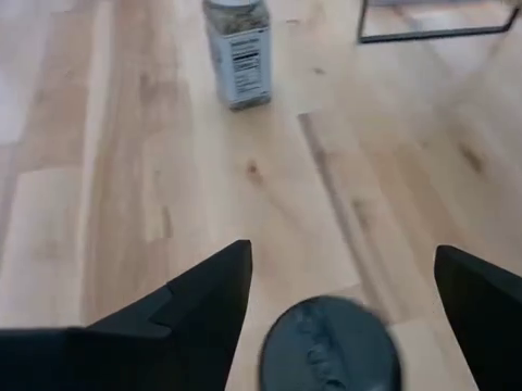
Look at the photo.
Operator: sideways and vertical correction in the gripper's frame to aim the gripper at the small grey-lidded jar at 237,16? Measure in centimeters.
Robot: Go 6.4 cm to the left and 8.9 cm up.
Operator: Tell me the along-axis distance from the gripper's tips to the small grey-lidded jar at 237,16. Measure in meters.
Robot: The small grey-lidded jar at 237,16: 0.183 m.
